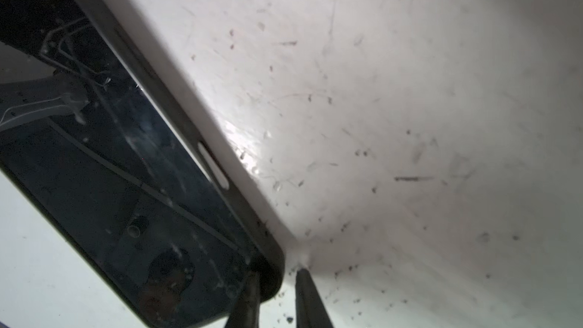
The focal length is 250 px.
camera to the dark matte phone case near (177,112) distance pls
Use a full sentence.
The dark matte phone case near (177,112) lies at roughly 8.5 cm from the camera.
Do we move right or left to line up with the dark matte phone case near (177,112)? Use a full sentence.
Horizontally, the dark matte phone case near (177,112) is offset from the gripper to the left.
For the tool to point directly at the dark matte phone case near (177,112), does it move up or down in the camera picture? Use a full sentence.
Pointing the TCP at the dark matte phone case near (177,112) means moving it in the image up.
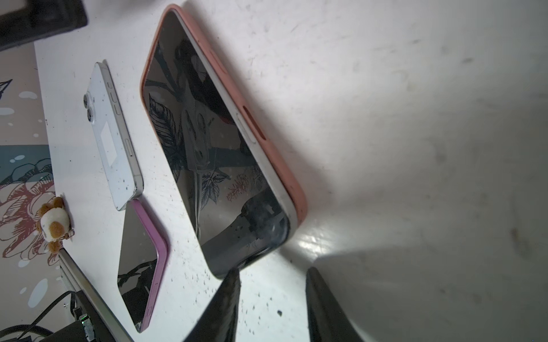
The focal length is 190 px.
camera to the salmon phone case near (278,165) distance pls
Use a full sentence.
The salmon phone case near (278,165) lies at roughly 8.9 cm from the camera.
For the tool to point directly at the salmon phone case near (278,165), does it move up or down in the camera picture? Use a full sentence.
Pointing the TCP at the salmon phone case near (278,165) means moving it in the image up.
